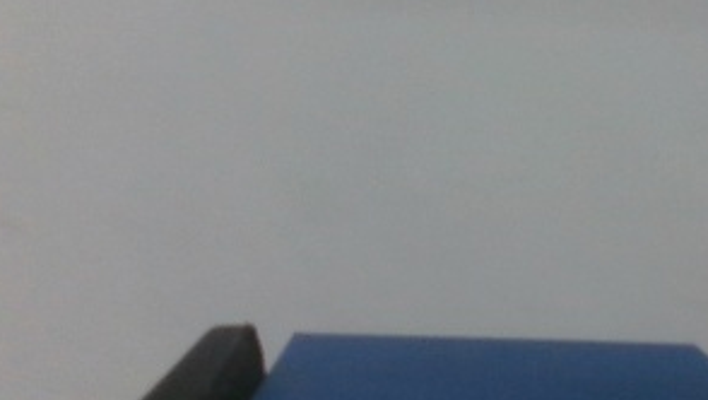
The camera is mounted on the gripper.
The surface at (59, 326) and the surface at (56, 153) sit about 45 mm from each other.
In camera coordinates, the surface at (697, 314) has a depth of 303 mm.
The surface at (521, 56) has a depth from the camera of 311 mm.
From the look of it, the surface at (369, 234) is 301 mm from the camera.
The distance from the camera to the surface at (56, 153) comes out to 298 mm.
